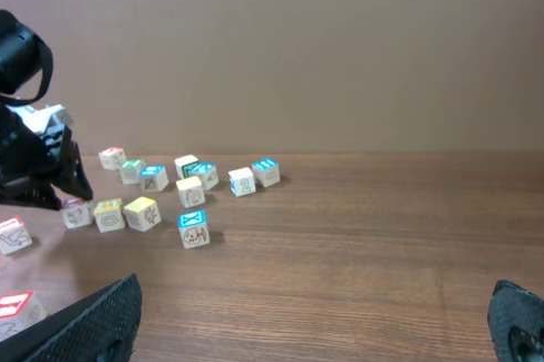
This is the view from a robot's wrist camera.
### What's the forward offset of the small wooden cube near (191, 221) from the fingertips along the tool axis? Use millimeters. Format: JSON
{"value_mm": 280}

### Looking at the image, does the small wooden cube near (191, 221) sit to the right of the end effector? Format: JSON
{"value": false}

